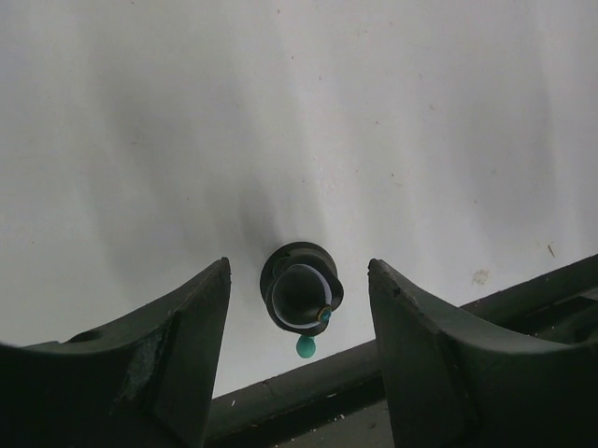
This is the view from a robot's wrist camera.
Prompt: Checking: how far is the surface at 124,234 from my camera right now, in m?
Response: Somewhere near 0.184 meters.

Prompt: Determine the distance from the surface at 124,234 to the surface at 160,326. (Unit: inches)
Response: It's about 4.7 inches.

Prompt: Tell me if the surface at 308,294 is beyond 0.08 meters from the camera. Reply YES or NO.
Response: YES

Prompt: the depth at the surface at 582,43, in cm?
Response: The depth is 25.8 centimeters.

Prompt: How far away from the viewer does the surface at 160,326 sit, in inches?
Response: 3.3 inches.

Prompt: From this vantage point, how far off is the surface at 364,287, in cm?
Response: The camera is 22.8 centimeters from the surface at 364,287.

